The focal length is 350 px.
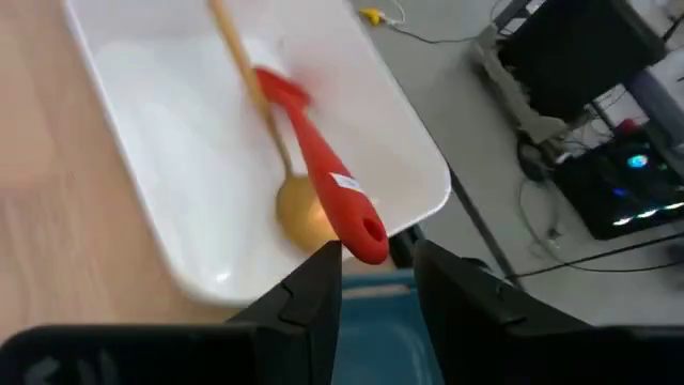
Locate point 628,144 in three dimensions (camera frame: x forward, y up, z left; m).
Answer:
(1.706, 0.254, -1.414)

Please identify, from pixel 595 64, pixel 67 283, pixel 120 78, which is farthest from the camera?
pixel 595 64

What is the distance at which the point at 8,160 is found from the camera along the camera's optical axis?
0.163 meters

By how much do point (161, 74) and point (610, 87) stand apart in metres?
2.044

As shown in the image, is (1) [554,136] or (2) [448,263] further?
(1) [554,136]

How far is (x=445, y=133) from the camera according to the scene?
1.695 metres

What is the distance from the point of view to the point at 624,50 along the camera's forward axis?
1567 millimetres

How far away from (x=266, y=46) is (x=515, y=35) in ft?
6.878

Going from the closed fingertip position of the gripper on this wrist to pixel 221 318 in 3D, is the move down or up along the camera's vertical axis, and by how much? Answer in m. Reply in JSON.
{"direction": "down", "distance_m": 0.044}

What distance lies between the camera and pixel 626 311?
1744 millimetres

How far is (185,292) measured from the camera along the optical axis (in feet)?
0.569

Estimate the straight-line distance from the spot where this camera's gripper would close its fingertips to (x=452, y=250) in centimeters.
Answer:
137.2

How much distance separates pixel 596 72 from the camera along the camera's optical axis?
166.5 centimetres

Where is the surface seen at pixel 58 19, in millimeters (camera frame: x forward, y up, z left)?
(202, 104, 169)

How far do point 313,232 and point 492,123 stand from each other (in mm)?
1958

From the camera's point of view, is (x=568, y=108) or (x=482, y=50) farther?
(x=482, y=50)

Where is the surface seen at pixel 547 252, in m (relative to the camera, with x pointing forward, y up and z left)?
(1.664, -0.276, -0.982)

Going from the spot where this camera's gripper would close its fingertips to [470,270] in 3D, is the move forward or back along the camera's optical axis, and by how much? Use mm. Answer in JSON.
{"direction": "back", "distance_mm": 27}

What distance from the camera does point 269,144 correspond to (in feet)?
0.755

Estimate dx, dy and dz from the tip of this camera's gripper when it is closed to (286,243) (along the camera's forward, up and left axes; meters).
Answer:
(0.097, -0.010, 0.045)

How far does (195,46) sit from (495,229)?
61.70 inches

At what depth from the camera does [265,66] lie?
249 mm

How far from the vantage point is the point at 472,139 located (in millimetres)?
1776

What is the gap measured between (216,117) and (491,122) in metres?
1.949

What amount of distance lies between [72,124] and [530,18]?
7.285 feet

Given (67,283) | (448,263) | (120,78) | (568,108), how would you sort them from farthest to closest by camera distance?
1. (568,108)
2. (120,78)
3. (67,283)
4. (448,263)

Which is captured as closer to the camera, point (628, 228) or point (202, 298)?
point (202, 298)
